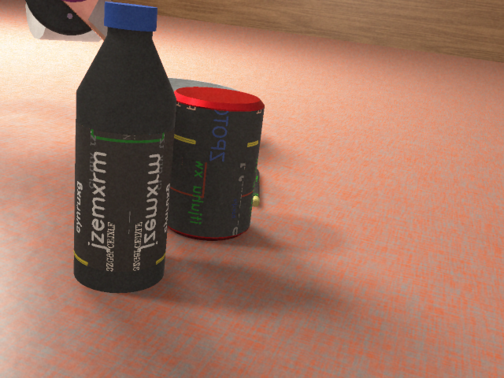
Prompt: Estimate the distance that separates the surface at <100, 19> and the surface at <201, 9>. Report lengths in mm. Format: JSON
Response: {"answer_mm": 3561}

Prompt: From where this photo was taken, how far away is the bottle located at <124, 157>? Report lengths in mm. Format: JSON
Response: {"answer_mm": 320}

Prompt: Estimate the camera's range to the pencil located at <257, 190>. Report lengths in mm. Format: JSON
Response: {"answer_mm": 545}

